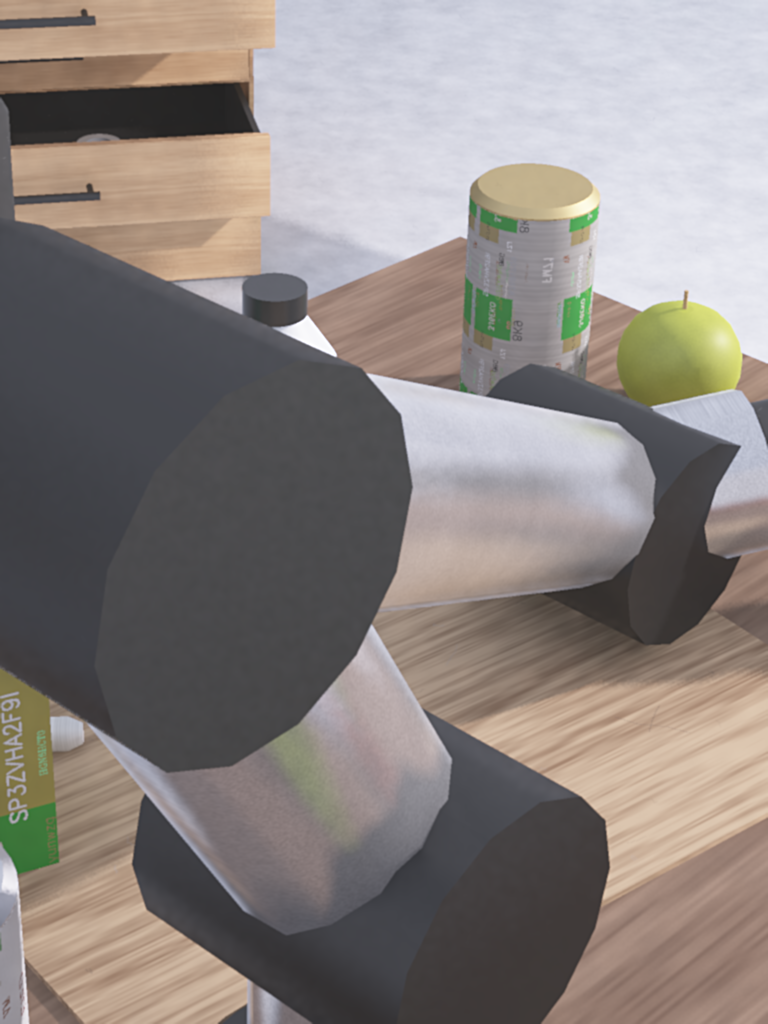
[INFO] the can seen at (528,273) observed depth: 110.5 cm.
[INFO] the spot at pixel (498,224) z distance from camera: 109.8 cm.
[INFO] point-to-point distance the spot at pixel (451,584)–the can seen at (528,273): 44.7 cm.
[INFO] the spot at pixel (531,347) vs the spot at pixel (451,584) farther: The spot at pixel (531,347).
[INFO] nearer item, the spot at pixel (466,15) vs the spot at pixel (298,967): The spot at pixel (298,967).
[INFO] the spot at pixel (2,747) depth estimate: 80.7 cm.
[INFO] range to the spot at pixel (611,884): 84.5 cm.
